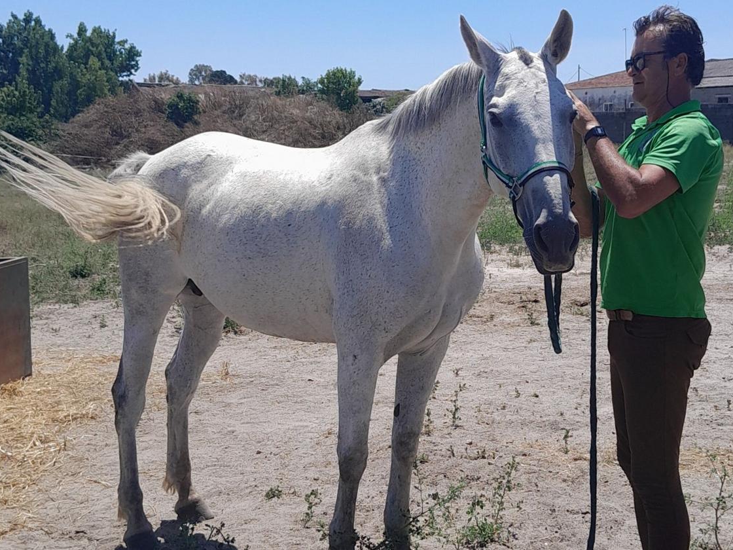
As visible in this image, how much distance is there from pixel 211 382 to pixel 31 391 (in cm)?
130

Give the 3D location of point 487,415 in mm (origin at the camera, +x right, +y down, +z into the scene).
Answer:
(809, 941, 4702)

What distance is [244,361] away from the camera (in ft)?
19.7

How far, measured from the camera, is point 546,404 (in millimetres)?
4849

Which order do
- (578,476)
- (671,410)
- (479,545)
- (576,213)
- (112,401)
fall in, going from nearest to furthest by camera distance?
(671,410) → (576,213) → (479,545) → (578,476) → (112,401)

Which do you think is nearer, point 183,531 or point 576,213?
point 576,213

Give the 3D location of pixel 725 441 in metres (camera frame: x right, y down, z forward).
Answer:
(2.12, 0.99, 4.15)

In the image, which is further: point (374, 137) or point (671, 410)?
point (374, 137)

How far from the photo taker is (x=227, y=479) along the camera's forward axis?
398 cm

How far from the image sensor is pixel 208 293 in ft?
10.9

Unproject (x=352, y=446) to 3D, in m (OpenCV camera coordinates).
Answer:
(-0.06, 0.69, 2.80)

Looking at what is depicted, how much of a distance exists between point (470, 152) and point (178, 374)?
206 centimetres

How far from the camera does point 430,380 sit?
311 centimetres

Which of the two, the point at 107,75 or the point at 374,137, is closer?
the point at 374,137

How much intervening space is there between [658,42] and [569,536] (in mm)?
2185

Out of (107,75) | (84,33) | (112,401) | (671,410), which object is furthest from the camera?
(84,33)

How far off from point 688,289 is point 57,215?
13502mm

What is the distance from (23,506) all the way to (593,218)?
3141mm

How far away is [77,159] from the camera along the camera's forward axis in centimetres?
1812

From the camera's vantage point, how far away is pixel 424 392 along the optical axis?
3113 millimetres

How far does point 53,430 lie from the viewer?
461 cm

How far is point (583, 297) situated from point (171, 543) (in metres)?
5.14

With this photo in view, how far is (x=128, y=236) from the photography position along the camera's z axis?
10.9 feet
